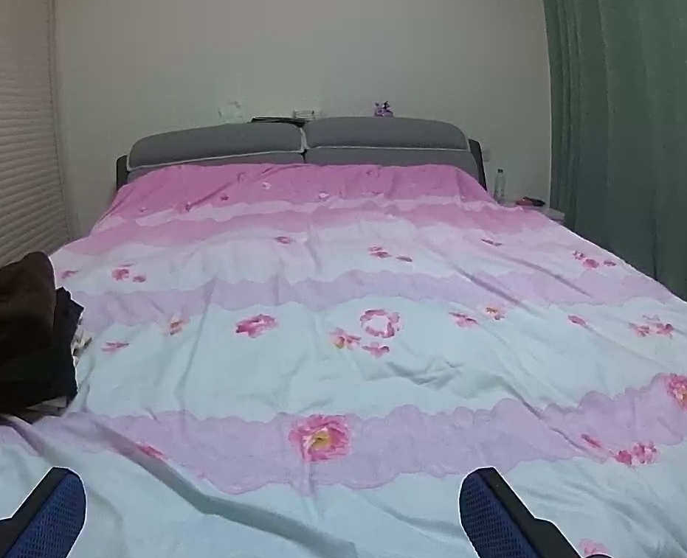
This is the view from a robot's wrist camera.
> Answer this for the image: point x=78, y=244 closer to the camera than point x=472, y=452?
no
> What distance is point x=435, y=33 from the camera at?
2.39 m
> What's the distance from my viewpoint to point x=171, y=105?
2.31 m
